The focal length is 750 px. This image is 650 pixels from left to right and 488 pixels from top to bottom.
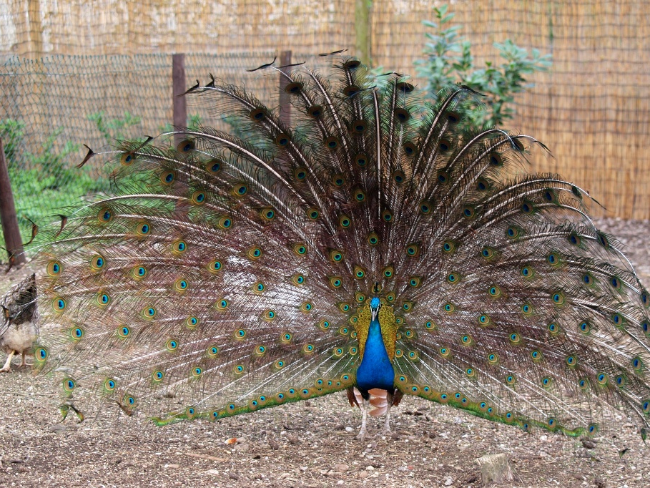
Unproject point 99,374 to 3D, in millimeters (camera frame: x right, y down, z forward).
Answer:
(-1289, 745, 4279)

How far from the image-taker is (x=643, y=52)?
10422mm

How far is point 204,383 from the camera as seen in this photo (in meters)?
4.33

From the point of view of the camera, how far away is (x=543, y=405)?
4.33m

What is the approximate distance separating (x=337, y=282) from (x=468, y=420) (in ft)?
5.01

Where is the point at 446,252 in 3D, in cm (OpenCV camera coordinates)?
(72, 5, 443)

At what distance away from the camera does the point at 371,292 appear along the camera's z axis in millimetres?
4539

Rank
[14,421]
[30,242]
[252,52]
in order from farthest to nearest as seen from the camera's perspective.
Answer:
[252,52]
[14,421]
[30,242]

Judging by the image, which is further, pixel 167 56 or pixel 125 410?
pixel 167 56

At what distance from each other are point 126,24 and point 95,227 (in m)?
7.23

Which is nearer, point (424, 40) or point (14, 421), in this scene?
point (14, 421)

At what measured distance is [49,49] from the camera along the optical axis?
34.9 feet

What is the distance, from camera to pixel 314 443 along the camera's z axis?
477 cm

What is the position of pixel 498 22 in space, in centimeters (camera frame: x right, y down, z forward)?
(245, -313, 1053)

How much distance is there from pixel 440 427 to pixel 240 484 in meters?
1.54

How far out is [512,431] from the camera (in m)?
5.04

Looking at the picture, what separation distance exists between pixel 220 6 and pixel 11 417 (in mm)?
7218

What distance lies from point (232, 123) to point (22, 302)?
1.88 meters

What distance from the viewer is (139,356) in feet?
14.1

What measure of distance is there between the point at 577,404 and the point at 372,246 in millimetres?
1590

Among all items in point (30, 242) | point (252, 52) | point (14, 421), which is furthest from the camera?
point (252, 52)

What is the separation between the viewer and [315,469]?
442 centimetres

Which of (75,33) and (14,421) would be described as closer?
(14,421)
